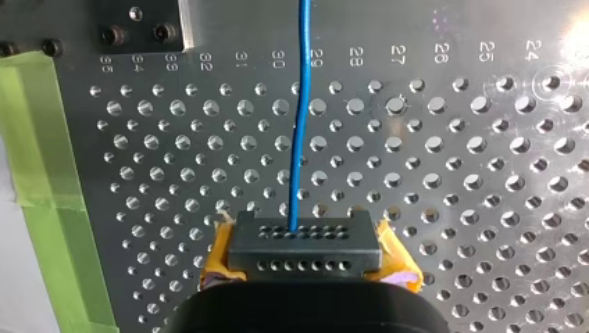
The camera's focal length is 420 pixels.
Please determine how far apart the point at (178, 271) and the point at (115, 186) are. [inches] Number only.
2.7
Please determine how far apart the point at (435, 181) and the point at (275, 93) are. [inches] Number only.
3.8
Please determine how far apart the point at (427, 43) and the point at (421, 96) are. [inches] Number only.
1.0
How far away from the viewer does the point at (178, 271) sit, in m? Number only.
0.278
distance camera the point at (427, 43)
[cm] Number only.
20.0
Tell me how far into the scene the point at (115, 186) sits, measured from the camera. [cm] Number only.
26.6
